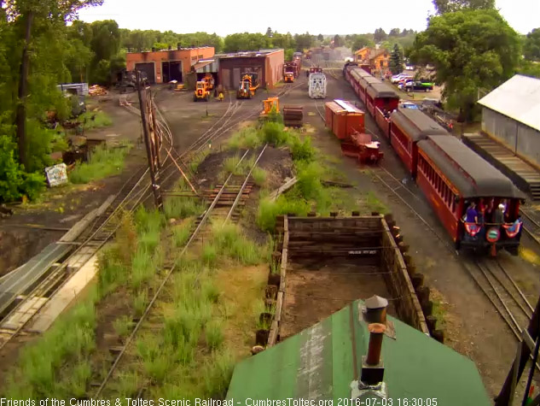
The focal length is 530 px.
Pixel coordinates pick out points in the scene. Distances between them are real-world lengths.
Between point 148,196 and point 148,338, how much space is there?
11065 millimetres

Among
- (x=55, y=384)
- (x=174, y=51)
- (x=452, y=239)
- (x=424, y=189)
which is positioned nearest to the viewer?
(x=55, y=384)

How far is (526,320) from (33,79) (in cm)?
2017

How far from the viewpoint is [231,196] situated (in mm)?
18782

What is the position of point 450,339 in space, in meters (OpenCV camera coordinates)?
(3.73, 2.83, 10.92)

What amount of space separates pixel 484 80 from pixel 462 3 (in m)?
26.3

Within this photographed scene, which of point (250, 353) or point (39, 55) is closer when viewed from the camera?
point (250, 353)

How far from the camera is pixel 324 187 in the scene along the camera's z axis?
2153 cm

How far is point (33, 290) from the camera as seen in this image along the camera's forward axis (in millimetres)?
13724

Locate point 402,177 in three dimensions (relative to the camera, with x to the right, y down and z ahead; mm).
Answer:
(5752, -1113, 22902)

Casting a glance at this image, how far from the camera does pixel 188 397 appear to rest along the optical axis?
26.5 feet

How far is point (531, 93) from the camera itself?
26.4 meters

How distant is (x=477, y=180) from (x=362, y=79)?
1182 inches

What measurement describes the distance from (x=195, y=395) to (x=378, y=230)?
7080 millimetres

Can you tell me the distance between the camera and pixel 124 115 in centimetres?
4085

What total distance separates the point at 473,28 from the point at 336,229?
26.8 meters

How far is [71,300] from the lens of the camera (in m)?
12.8

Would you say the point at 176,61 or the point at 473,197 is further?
the point at 176,61

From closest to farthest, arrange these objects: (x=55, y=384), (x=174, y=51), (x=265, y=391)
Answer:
(x=265, y=391) < (x=55, y=384) < (x=174, y=51)

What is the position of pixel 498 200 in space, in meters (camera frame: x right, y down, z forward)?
(6.14, -0.07, 14.13)

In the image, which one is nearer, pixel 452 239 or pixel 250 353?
pixel 250 353

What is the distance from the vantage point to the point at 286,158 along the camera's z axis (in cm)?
2423

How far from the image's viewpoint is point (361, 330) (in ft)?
14.6
